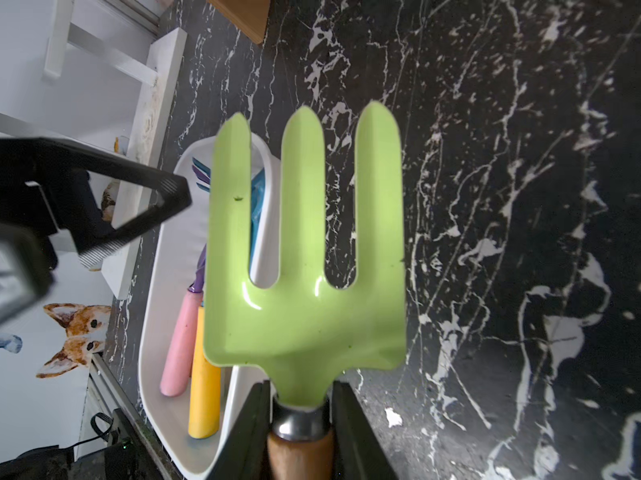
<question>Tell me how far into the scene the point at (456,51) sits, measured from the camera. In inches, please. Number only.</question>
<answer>7.2</answer>
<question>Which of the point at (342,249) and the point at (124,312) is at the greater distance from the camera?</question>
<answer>point at (124,312)</answer>
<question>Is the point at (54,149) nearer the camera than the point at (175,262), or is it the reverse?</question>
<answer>point at (54,149)</answer>
